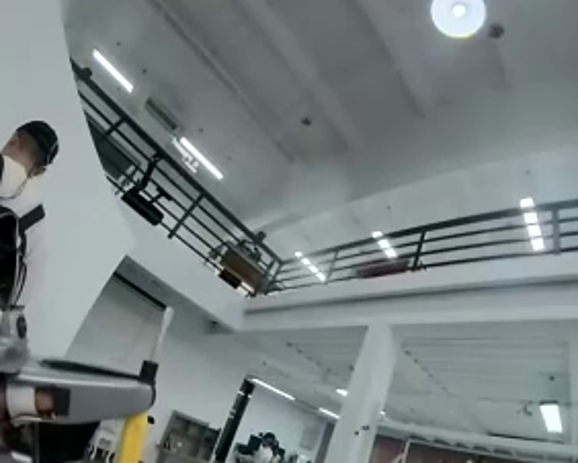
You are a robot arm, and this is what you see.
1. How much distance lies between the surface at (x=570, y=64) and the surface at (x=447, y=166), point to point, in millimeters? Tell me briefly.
Measured in 3D, the distance from the surface at (x=570, y=64) to the surface at (x=447, y=166) is 2340 mm.
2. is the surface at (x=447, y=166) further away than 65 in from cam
Yes.
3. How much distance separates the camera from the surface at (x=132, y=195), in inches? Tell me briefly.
The distance between the lens and the surface at (x=132, y=195) is 163.1 in.
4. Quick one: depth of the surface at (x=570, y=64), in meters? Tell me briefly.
The depth of the surface at (x=570, y=64) is 3.071 m.
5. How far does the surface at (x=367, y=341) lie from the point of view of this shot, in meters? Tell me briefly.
The range from the camera to the surface at (x=367, y=341) is 2.354 m.
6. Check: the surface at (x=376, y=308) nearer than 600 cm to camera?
Yes.
